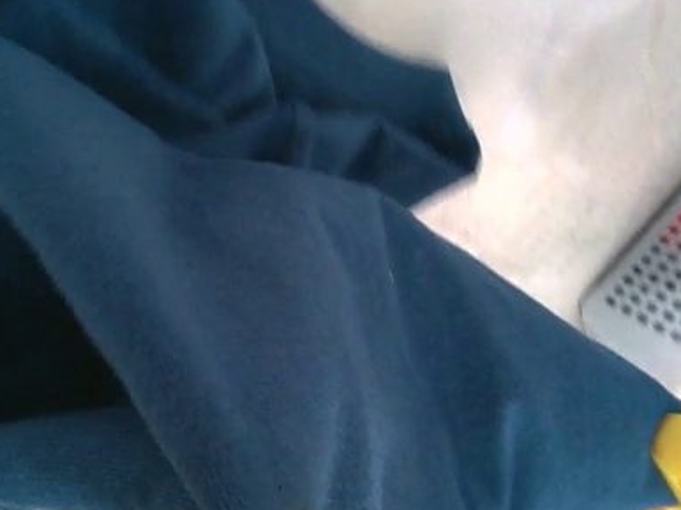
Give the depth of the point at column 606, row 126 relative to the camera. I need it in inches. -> 16.7 inches
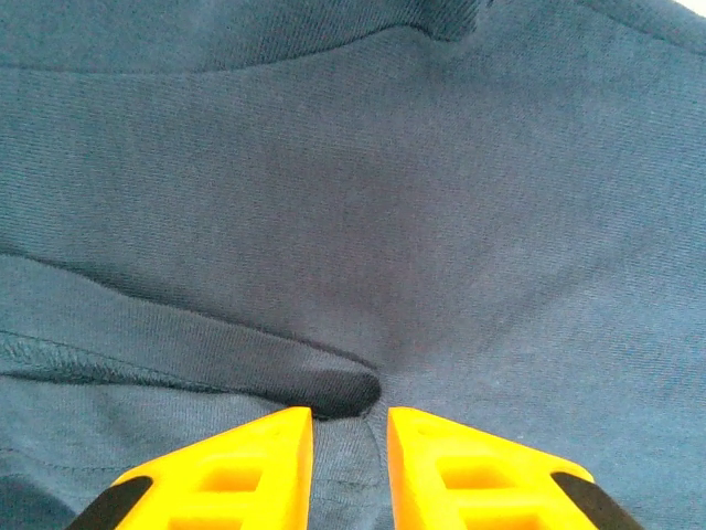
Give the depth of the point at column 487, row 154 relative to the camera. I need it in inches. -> 3.6 inches
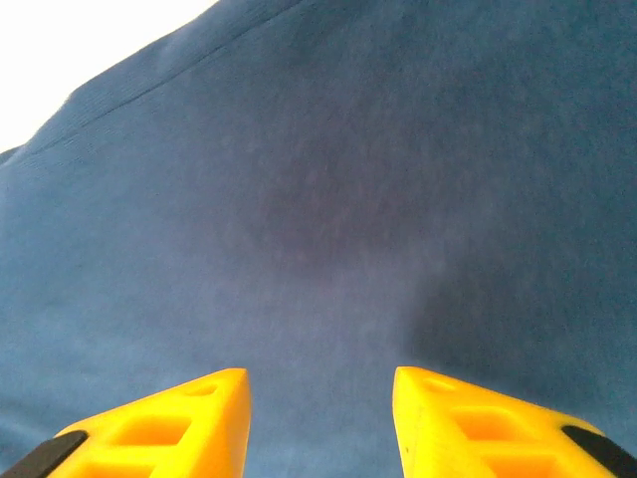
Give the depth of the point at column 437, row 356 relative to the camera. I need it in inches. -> 3.9 inches
